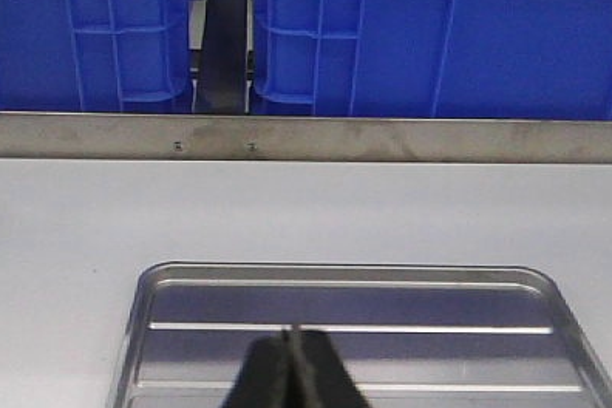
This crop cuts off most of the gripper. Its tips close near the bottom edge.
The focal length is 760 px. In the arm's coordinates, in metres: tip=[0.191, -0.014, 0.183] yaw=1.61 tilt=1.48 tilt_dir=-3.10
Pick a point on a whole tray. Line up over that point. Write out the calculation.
Whole tray: at (370, 365)
Going straight down, the gripper lands: below the picture
Error right in the picture ≈ 0.041 m
Error up in the picture ≈ 0.213 m
Picture right, in the arm's axes = (cos(yaw), sin(yaw)) = (cos(1.61), sin(1.61)) = (-0.039, 0.999)
Picture up, in the arm's axes = (-sin(yaw), cos(yaw)) = (-0.999, -0.039)
Move = error right × picture right + error up × picture up = 0.041 × (-0.039, 0.999) + 0.213 × (-0.999, -0.039) = (-0.214, 0.033) m
New position = tip + move = (0.191, -0.014) + (-0.214, 0.033) = (-0.023, 0.019) m
Distance to move = √((-0.214)² + 0.033²) = 0.217 m
Already lined up (within 0.02 m)? 0.217 ≥ 0.02, so no
